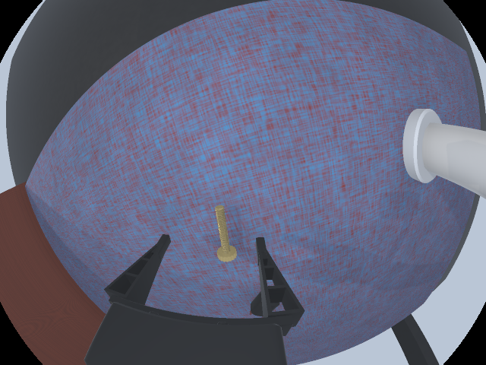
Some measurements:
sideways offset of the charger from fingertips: 1.8 inches to the right.
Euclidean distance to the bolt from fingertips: 1.0 inches.
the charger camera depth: 6.6 inches.
